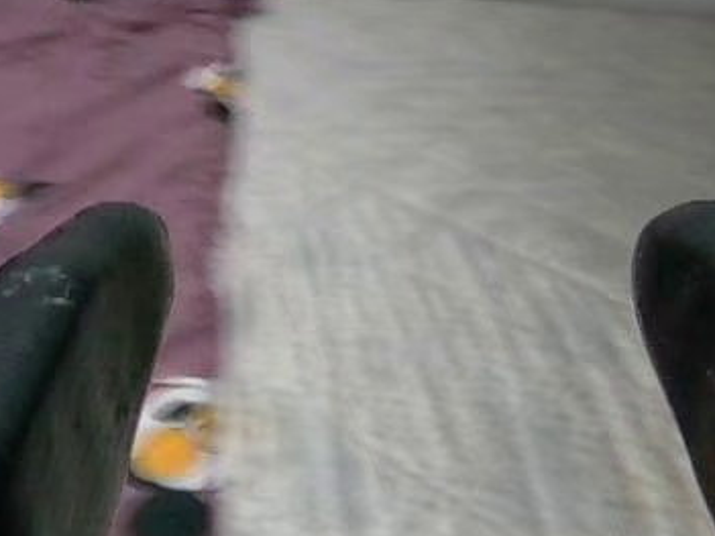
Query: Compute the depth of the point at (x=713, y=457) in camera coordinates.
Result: 8.6 cm
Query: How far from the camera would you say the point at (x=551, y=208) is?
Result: 85.2 cm
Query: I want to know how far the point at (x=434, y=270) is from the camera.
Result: 75.1 cm
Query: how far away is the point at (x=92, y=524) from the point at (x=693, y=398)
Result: 6.2 cm
